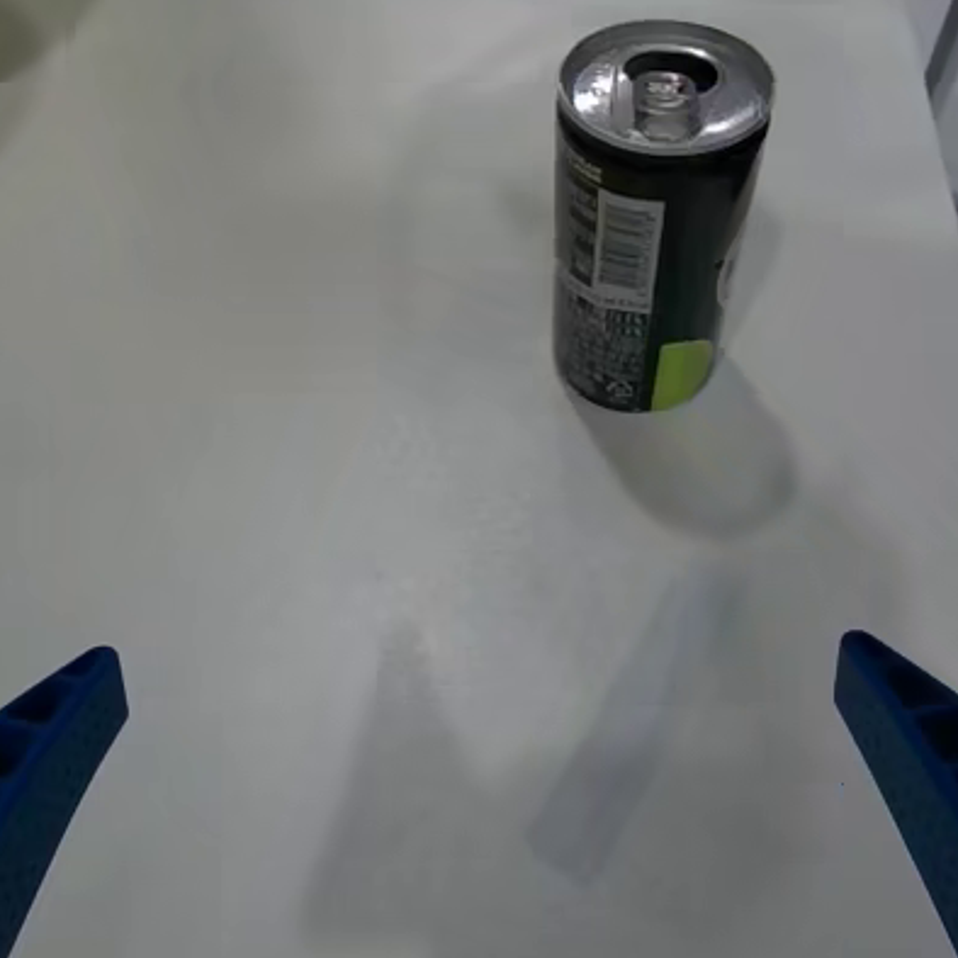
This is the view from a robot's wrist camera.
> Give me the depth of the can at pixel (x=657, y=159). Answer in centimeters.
I'd say 22 cm.
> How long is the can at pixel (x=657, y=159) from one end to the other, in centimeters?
About 11 cm, I think.
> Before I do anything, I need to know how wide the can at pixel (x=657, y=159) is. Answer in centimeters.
That'd be about 5 cm.
